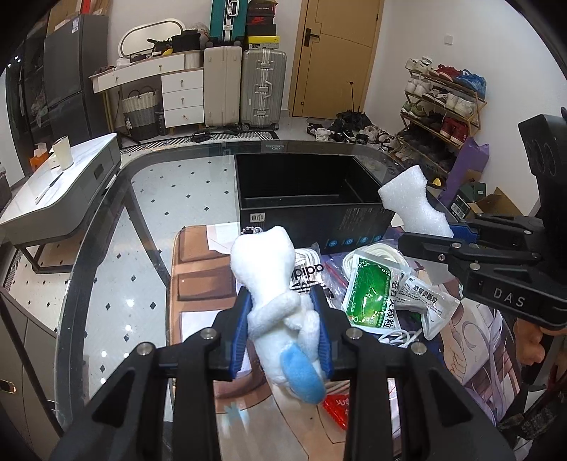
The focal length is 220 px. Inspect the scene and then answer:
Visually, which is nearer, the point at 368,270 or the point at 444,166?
the point at 368,270

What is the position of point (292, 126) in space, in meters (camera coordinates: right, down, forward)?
(0.100, -1.036, 1.874)

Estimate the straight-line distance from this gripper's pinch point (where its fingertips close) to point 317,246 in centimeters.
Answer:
10.6

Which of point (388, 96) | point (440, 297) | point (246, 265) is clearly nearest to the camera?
point (246, 265)

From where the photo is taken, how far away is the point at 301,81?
184.4 centimetres

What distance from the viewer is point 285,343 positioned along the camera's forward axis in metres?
0.09

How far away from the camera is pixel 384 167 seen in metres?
0.54

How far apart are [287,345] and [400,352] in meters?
0.05

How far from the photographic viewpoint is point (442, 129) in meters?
1.09

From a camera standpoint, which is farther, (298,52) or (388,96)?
(388,96)

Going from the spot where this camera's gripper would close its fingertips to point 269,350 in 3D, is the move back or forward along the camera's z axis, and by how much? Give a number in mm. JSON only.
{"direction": "back", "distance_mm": 37}

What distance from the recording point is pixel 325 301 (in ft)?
0.34

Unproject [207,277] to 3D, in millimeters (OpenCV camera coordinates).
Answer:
(-77, 43, 214)

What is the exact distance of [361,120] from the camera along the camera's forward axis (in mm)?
1951

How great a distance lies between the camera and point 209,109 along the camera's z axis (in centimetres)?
147.7

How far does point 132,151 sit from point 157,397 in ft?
6.26

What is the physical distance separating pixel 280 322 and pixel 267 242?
4.7 cm

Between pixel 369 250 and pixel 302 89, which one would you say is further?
pixel 302 89

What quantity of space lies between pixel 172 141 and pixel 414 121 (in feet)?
6.37

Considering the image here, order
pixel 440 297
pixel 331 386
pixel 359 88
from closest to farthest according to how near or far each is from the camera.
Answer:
pixel 331 386, pixel 440 297, pixel 359 88

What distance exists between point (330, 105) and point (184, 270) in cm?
249.9

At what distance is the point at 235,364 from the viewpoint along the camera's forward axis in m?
0.07

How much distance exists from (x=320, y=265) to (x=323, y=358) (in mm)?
131

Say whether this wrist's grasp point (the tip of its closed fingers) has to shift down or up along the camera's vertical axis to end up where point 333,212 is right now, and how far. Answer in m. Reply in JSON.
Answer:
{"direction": "up", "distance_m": 0.057}

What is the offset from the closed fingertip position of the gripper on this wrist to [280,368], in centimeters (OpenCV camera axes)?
(-0.1, 2.9, -4.0)

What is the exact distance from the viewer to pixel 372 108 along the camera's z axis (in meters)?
2.02

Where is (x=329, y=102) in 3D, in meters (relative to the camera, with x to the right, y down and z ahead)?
(0.530, -1.491, 2.067)
